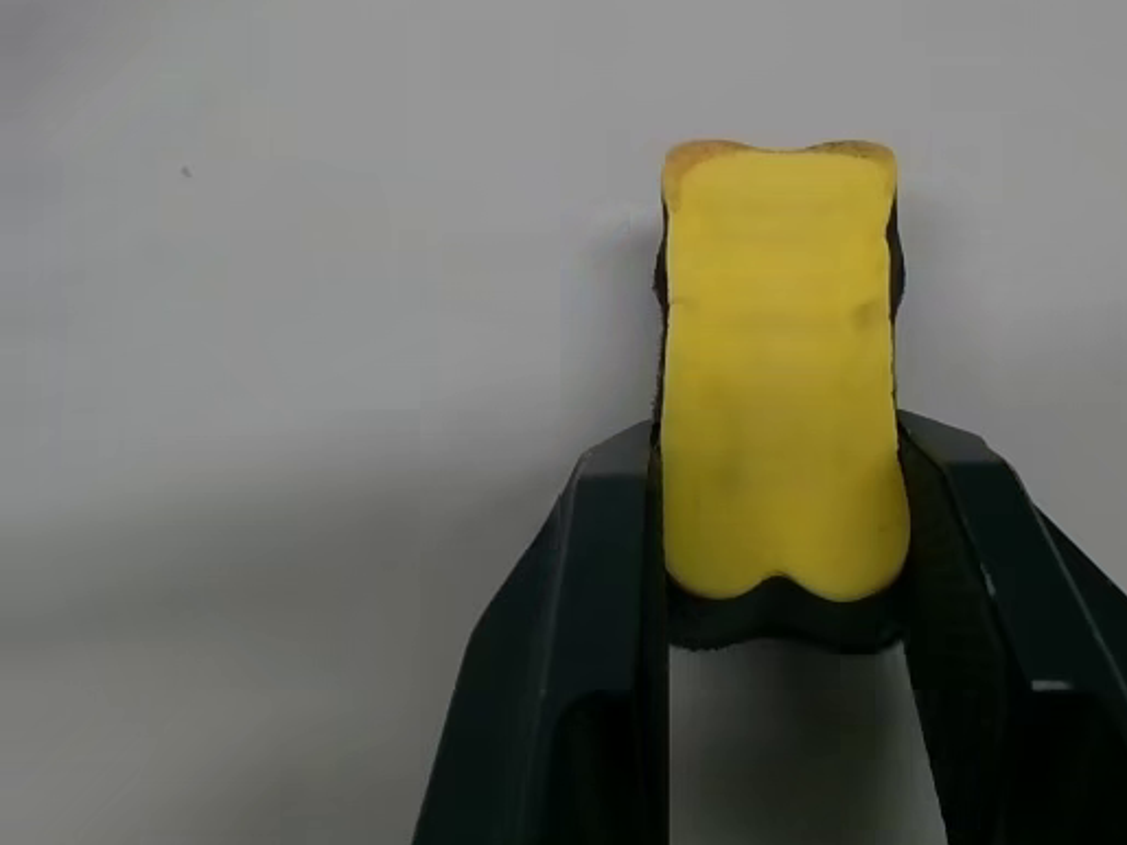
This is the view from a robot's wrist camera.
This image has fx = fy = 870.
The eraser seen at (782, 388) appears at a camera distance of 9 cm.
